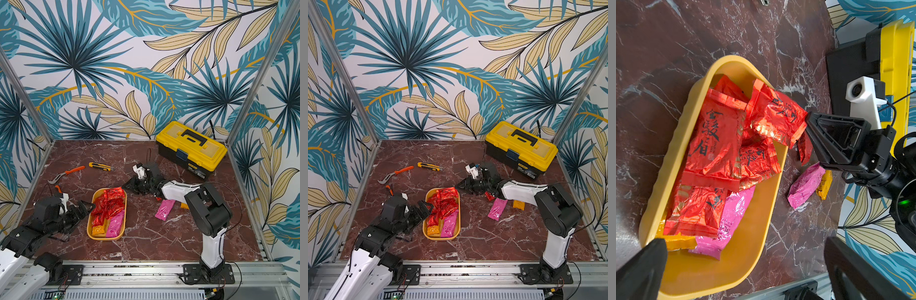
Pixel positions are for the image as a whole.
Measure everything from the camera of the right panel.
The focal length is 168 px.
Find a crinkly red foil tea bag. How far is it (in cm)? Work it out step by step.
Pixel: (777, 118)
Opposite edges: (766, 136), (784, 94)
Apparent size = sqrt((784 - 766)^2 + (136 - 94)^2) = 46 px
Physical size: about 5.7 cm
Depth = focal length * physical size / apparent size = 168 * 5.7 / 46 = 20.8 cm
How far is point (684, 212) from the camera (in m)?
0.159
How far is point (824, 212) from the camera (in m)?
0.582
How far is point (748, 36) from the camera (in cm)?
28.2
